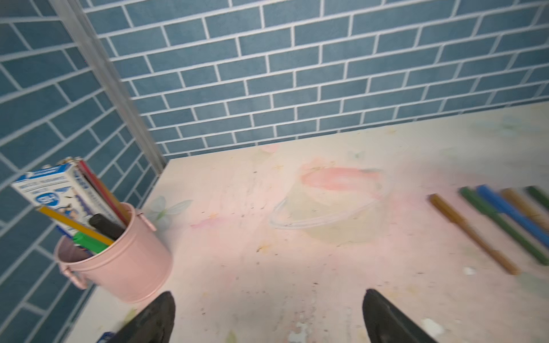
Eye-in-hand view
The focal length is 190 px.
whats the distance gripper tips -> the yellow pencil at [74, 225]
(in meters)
around 0.253 m
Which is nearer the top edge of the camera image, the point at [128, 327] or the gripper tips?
the gripper tips
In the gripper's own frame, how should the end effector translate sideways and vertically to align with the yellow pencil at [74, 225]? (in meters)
left: 0.221 m; down: 0.050 m
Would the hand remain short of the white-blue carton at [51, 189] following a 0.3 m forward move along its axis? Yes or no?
no
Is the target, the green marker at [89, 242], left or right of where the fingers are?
left
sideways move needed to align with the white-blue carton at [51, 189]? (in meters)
left: 0.239 m
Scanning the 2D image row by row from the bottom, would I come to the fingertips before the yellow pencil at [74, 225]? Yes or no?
yes
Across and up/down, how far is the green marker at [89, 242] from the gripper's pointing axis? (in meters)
left: 0.215 m; down: 0.074 m
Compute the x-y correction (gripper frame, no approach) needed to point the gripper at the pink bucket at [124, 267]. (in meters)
left: 0.191 m; down: 0.119 m
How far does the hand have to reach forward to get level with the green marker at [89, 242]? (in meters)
around 0.114 m
